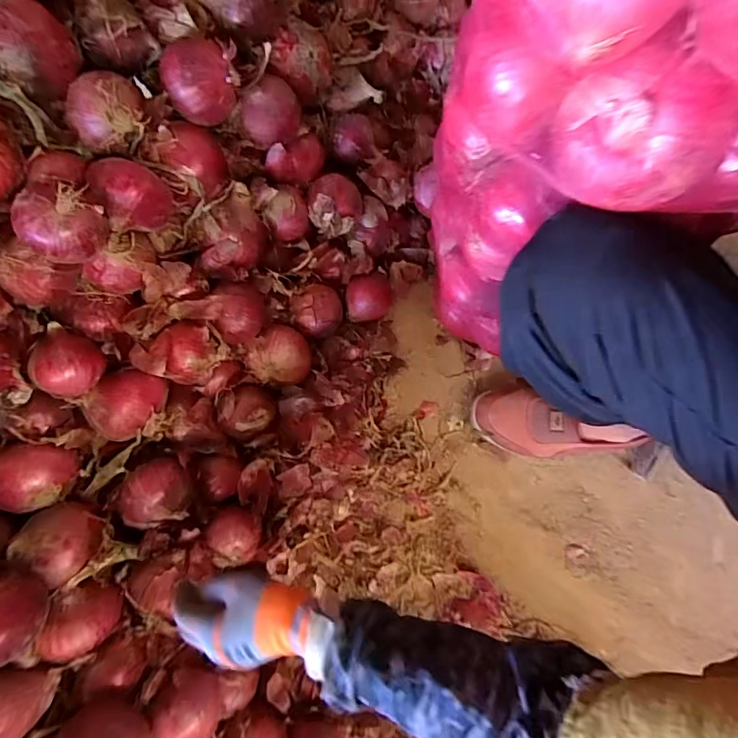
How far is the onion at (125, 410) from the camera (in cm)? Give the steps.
Edge pixels: (160, 377), (101, 436)
True size ≈ 10.0 cm
Apparent size = √((160 − 101)² + (436 − 377)²) = 83 px
Focal length ≈ 450 px
Depth = focal length × true size / apparent size = 450 × 10.0 / 83 = 54.2 cm
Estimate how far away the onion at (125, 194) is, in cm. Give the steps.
Edge pixels: (90, 191), (171, 191)
True size ≈ 8.6 cm
Apparent size = 171 − 90 = 81 px
Depth = focal length × true size / apparent size = 450 × 8.6 / 81 = 47.8 cm
